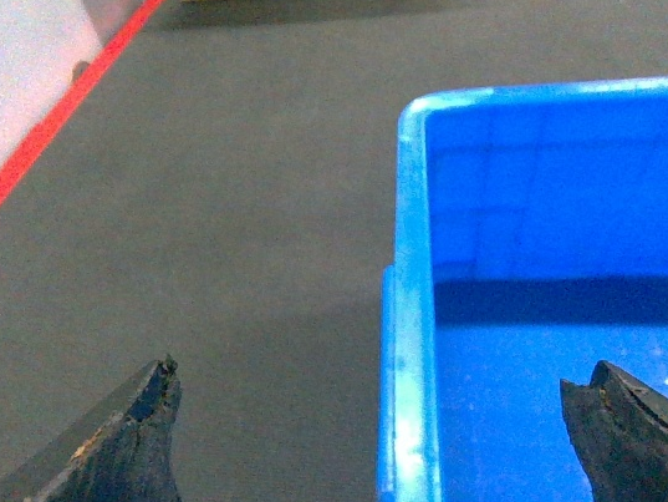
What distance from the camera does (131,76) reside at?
0.773 metres

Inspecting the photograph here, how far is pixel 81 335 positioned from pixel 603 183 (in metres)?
0.418

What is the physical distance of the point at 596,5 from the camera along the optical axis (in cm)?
74.0

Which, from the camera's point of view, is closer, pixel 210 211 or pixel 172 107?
pixel 210 211

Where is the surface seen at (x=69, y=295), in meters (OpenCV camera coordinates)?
(-0.246, 0.042, 0.466)

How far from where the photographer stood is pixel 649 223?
336 millimetres

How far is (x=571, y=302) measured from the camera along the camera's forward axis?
14.61 inches

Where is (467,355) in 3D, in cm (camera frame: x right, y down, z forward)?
(9.5, 7.5, 35.4)

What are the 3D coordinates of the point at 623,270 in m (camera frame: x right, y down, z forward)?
(0.217, 0.015, 0.373)

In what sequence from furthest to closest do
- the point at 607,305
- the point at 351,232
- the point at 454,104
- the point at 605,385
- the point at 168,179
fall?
the point at 168,179 > the point at 351,232 > the point at 607,305 > the point at 454,104 > the point at 605,385

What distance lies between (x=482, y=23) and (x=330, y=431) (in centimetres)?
65.1

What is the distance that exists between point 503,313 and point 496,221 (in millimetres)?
75

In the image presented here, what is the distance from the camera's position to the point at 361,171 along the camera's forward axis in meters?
0.539

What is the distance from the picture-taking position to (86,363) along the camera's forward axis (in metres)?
0.408

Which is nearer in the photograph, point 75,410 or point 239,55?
point 75,410

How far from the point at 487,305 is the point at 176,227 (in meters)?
0.315

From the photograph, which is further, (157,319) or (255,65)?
(255,65)

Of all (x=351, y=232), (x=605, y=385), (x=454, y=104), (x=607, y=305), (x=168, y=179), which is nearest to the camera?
(x=605, y=385)

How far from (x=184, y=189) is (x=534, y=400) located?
410 millimetres

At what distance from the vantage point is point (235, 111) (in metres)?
0.662

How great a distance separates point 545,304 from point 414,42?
49.3cm

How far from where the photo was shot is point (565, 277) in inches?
14.99

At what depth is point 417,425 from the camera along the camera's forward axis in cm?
16.4
